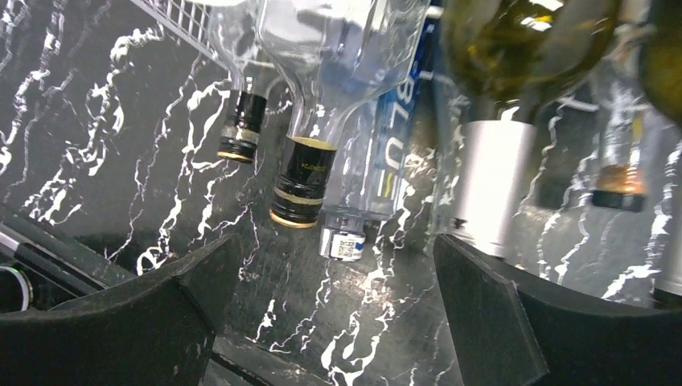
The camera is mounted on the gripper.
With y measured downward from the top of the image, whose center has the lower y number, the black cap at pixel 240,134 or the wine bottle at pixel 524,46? the wine bottle
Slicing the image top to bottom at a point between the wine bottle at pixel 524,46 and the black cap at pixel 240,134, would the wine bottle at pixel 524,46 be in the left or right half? right
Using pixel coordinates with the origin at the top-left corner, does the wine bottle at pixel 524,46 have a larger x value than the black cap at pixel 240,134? yes
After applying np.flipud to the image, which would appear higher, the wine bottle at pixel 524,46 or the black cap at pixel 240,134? the black cap
